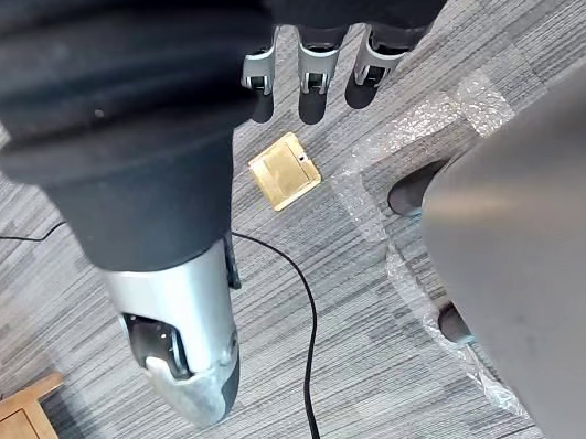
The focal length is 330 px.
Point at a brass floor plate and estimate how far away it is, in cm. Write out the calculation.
Position in the image: (285, 170)
Edge pixels: (268, 148), (300, 196)
Span in the image = √((300 - 268)² + (196 - 148)²) = 58 px
Physical span ≈ 11.4 cm
Distance from the camera = focal length · physical span / span in the image = 330 · 11.4 / 58 = 64.9 cm
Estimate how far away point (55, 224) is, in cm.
88.7
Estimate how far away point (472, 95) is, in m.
0.547
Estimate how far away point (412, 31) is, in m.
0.124
